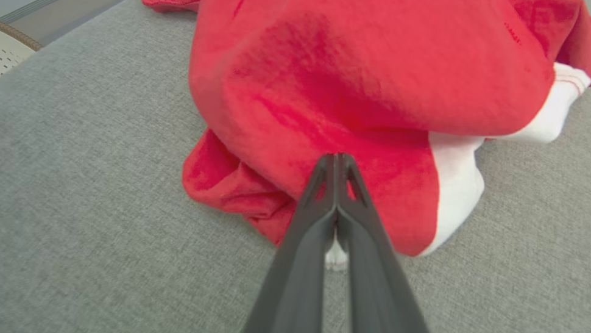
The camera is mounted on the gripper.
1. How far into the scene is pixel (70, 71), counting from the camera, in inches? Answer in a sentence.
The camera sees pixel (70, 71) at a depth of 6.6in.
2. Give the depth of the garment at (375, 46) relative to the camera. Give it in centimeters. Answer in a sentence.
From the viewpoint of this photo, the garment at (375, 46) is 9.5cm away.
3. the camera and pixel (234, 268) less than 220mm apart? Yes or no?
Yes
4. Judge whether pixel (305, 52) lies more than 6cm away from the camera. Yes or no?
Yes
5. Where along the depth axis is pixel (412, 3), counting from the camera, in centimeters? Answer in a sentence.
The estimated depth of pixel (412, 3) from the camera is 10.1cm.
